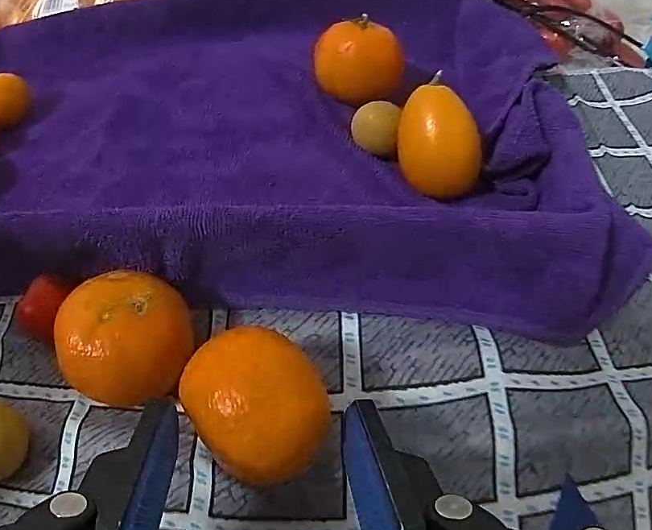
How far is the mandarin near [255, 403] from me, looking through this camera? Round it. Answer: It's 10 cm away.
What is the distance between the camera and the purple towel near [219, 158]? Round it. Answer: It's about 21 cm away.
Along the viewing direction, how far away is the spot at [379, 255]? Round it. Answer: Estimated at 14 cm.
